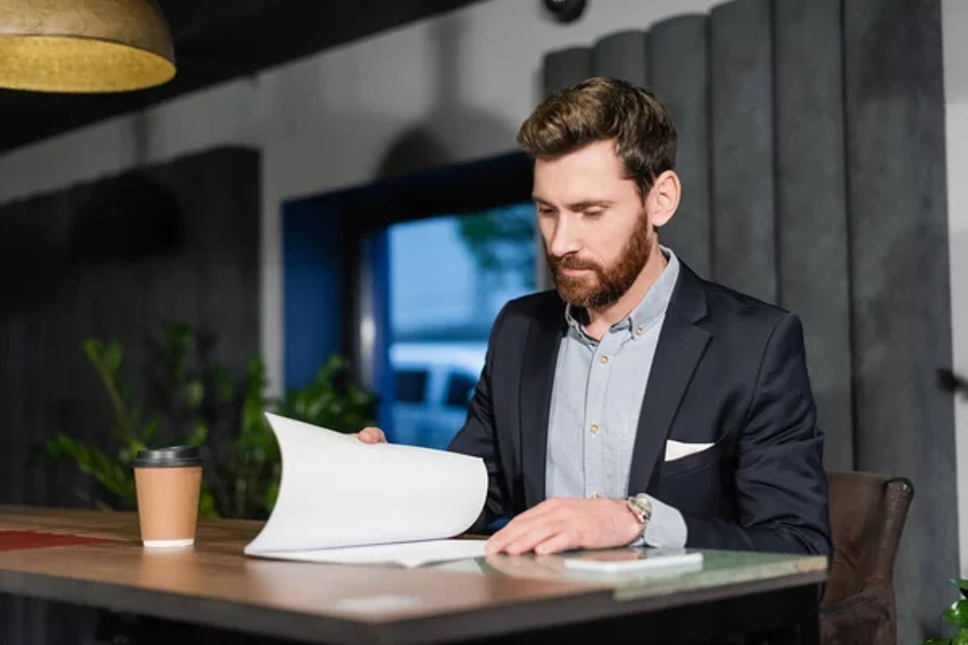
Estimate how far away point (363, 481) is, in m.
1.53
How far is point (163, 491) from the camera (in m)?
1.74
